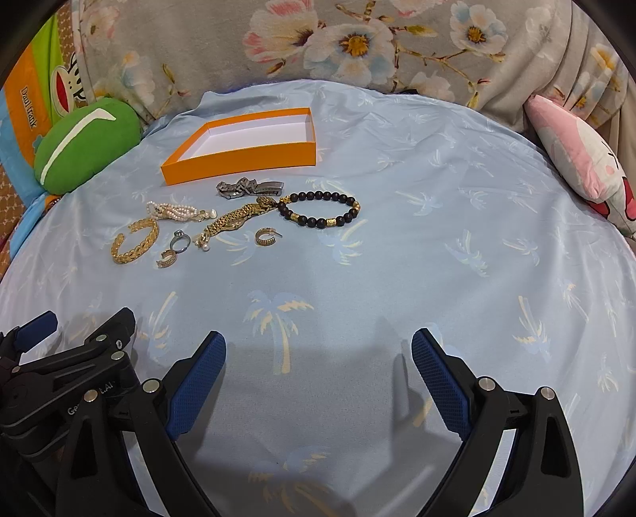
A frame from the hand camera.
the point at (471, 387) camera distance (cm)	7
farther item, the point at (227, 463) vs the point at (495, 386)	point at (227, 463)
spatial distance the point at (227, 463) to the point at (477, 255) (cm)	23
3D dist the point at (471, 387) to the point at (150, 316) (cm)	19
